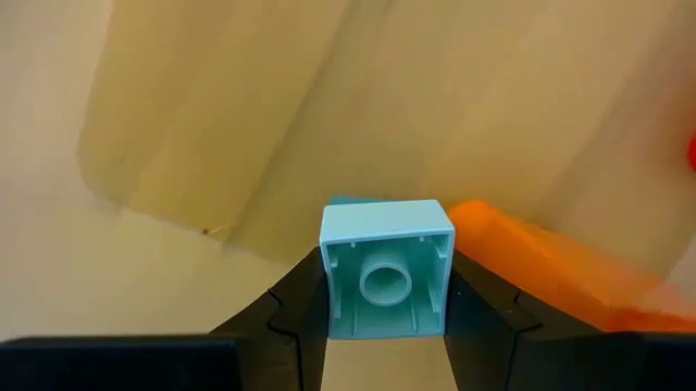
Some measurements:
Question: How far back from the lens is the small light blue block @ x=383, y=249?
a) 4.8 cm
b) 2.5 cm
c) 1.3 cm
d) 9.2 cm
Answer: d)

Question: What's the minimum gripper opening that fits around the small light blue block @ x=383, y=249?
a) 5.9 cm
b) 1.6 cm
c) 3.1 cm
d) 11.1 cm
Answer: c)

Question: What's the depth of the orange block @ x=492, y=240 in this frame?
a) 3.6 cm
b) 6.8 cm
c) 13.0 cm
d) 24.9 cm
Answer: c)

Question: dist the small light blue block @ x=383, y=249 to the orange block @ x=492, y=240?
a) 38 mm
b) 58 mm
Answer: b)

